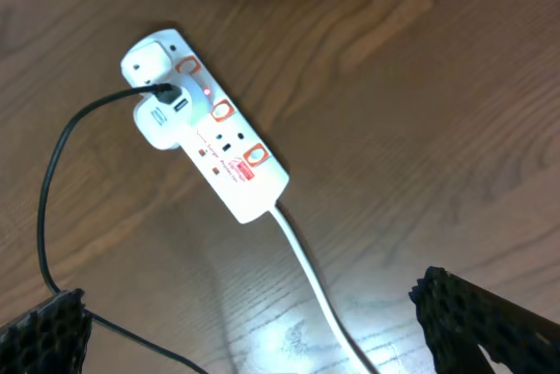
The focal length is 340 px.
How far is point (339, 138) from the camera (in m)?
0.33
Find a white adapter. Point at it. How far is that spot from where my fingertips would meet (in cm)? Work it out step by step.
Where the fingertips would meet: at (236, 309), depth ≈ 9.5 cm
White adapter: at (195, 121), depth ≈ 30.1 cm
Forward = object depth - fingertip depth = 30.1 - 9.5 = 20.6 cm
Right of the fingertips ≈ -3.7 cm
Down from the fingertips ≈ -9.2 cm
Total distance = √(forward² + right² + down²) = √(20.6² + (-3.7)² + (-9.2)²) = 22.9 cm
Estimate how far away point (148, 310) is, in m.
0.38
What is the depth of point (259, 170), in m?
0.32
